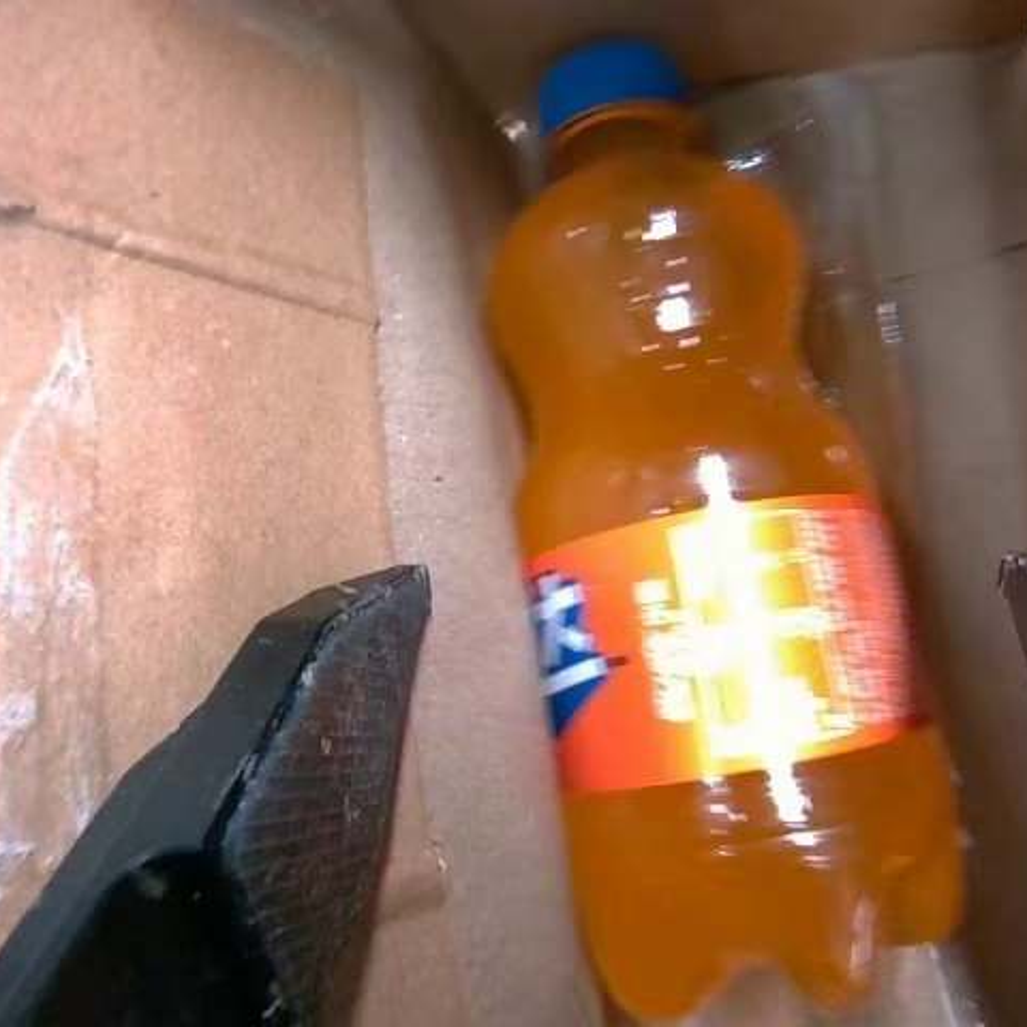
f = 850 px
Input: how wide would u say the orange label is
(Unit: meters)
Output: approximately 0.034 m
Input: What size is the orange label along its longest edge? (Unit: meters)
Output: approximately 0.053 m
